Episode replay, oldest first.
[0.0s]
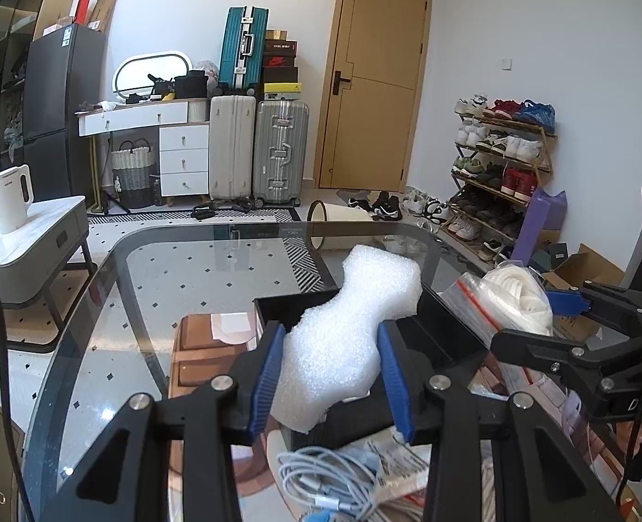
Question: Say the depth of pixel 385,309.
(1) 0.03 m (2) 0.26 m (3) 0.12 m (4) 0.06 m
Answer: 3

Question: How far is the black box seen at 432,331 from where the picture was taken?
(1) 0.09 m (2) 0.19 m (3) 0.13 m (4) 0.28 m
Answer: 4

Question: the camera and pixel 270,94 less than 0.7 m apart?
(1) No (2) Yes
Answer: 1

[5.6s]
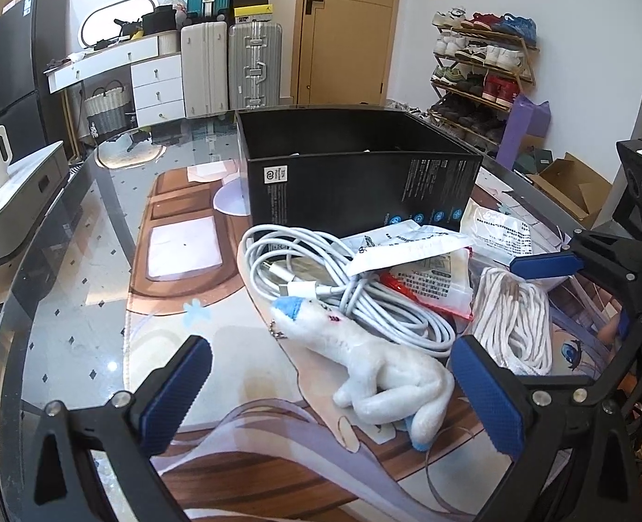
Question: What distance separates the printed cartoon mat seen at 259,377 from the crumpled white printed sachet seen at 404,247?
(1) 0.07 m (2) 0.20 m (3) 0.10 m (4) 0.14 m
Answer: 3

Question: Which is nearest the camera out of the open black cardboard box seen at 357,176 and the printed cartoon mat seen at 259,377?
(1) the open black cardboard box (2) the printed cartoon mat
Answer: 2

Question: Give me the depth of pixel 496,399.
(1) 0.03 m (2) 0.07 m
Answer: 2

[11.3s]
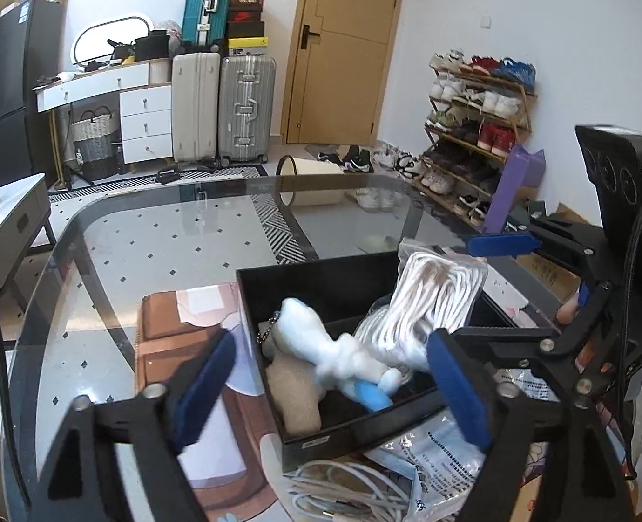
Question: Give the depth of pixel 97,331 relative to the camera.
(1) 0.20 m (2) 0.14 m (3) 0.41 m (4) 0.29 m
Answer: 1

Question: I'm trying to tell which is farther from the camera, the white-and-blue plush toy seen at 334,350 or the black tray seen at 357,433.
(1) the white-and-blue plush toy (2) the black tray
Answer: 1

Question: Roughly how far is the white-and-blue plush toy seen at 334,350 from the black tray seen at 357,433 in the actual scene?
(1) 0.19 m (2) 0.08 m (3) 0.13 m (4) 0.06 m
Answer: 4

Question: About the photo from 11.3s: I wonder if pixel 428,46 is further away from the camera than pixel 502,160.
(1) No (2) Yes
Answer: 2

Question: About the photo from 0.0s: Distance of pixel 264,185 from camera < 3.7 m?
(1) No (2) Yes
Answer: 2

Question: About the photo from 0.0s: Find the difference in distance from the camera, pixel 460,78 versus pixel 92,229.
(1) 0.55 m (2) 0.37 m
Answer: 2

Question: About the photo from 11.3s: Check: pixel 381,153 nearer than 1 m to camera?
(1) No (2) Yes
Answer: 1

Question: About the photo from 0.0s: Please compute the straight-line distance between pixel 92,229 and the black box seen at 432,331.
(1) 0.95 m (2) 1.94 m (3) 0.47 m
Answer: 2

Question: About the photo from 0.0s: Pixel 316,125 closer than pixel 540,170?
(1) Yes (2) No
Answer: 2

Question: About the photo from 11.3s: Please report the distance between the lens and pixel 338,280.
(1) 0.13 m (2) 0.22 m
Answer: 2

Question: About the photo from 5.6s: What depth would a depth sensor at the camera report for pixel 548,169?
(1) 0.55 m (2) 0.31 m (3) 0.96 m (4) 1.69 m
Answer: 3

